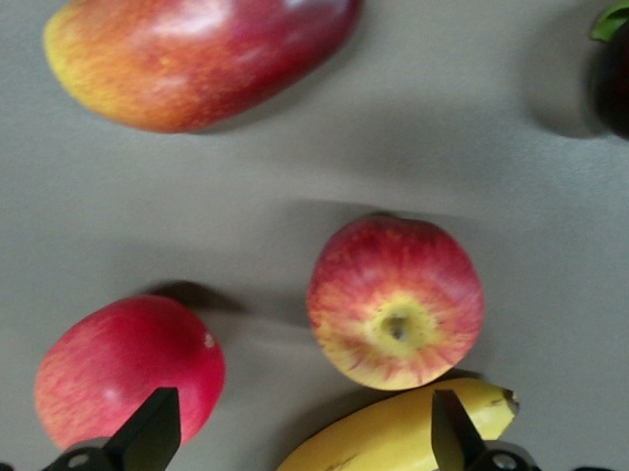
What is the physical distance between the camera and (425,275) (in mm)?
157

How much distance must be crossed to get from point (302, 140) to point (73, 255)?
0.13m

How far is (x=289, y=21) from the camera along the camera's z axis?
14.5 centimetres

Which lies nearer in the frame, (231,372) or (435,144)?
(435,144)

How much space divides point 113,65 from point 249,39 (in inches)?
1.90

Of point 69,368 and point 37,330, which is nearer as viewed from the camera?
point 69,368

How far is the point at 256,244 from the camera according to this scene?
221 millimetres

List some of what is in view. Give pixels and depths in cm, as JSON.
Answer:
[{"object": "apple", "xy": [395, 303], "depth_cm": 16.1}, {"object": "banana", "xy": [384, 446], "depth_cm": 21.6}]

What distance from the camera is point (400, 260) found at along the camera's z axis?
158 mm

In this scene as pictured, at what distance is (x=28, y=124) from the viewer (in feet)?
0.68

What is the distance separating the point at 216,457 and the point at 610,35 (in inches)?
11.93

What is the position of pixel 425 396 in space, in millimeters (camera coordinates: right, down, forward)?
(61, 88, 228)

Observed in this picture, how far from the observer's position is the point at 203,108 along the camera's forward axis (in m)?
0.16

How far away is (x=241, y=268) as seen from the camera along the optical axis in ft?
0.74

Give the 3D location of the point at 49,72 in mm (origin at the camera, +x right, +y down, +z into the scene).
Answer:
(-120, -74, 201)

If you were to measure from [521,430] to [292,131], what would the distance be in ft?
0.72

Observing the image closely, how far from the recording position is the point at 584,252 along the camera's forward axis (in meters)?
0.22

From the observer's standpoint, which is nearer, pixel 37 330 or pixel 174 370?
pixel 174 370
